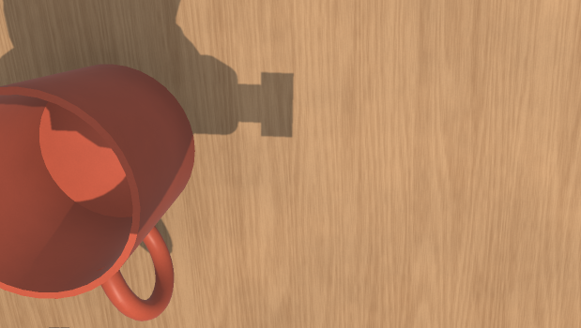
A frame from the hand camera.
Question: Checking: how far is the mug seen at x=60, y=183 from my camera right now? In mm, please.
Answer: The mug seen at x=60, y=183 appears at a camera distance of 300 mm.

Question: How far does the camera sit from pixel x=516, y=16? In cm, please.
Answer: The range from the camera to pixel x=516, y=16 is 26.3 cm.

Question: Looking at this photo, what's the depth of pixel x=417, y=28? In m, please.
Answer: The distance between the lens and pixel x=417, y=28 is 0.268 m.

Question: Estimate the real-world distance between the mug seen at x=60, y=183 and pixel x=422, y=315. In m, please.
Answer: The estimated distance from pixel x=422, y=315 to the mug seen at x=60, y=183 is 0.226 m.

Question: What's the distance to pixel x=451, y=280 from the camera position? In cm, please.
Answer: From the lens, pixel x=451, y=280 is about 30.5 cm away.

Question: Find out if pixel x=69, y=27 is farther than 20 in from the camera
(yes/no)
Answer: no

